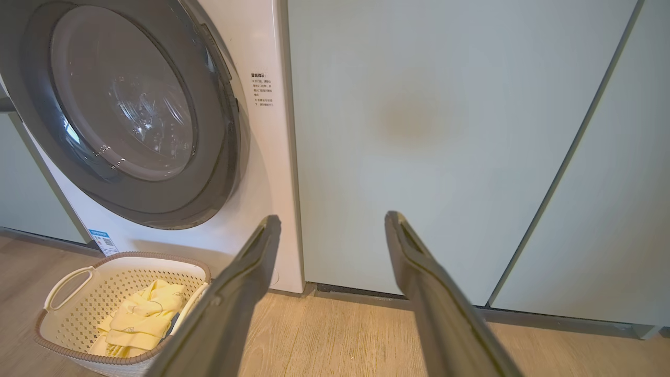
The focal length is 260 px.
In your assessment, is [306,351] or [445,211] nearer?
[445,211]

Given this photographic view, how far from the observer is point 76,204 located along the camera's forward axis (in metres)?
0.611

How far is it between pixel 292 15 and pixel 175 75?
0.203 metres

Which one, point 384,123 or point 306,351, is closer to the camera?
point 384,123

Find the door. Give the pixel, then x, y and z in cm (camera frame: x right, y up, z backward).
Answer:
[120,109], at (-39.5, 14.4, -46.4)

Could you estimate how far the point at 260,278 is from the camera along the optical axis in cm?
8.2

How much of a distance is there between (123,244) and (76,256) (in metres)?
0.296

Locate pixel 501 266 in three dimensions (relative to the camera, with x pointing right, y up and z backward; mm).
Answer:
(328, -155, -487)

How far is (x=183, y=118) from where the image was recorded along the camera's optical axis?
1.454 feet

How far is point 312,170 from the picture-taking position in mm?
439

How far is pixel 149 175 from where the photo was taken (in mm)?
514

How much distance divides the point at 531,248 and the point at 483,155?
223mm

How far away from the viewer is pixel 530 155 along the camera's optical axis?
369 millimetres

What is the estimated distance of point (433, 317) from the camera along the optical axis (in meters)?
0.064

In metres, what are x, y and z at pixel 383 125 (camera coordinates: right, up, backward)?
(0.076, 0.091, -0.379)

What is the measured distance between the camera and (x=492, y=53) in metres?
0.312

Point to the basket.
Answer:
(120, 293)

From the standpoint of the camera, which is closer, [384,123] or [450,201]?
[384,123]

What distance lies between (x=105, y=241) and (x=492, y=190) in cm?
92.2
